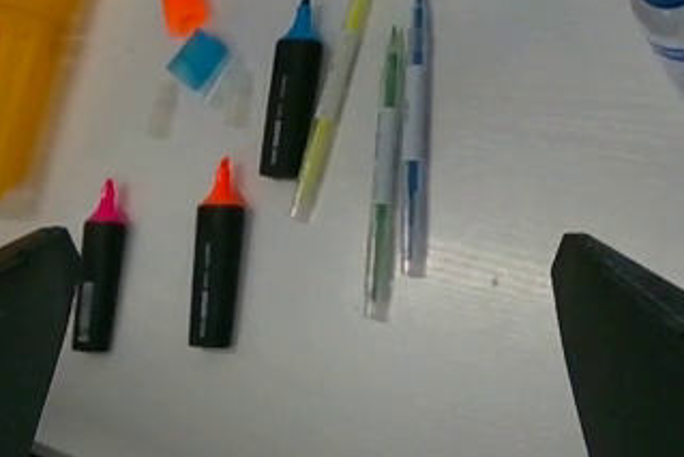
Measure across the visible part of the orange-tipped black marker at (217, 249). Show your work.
Real size ≈ 9.7 cm
Edge pixels: (208, 345), (227, 160)
Size in the image = √((227 - 208)² + (345 - 160)²) = 186 px
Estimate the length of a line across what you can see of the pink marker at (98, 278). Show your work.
Real size ≈ 9.6 cm
Edge pixels: (91, 350), (110, 181)
Size in the image = √((110 - 91)² + (350 - 181)²) = 170 px
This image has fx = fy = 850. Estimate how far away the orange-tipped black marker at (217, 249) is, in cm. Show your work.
Distance = focal length × real size / size in the image = 850 × 9.7 / 186 = 44.3 cm
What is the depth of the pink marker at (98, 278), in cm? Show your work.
Distance = focal length × real size / size in the image = 850 × 9.6 / 170 = 48.0 cm
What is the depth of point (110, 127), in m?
0.519
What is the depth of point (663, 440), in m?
0.100
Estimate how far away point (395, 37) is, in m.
0.426
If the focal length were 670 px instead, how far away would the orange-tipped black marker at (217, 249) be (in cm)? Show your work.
Distance = focal length × real size / size in the image = 670 × 9.7 / 186 = 34.9 cm
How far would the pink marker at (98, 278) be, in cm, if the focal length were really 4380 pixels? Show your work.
Distance = focal length × real size / size in the image = 4380 × 9.6 / 170 = 247.3 cm
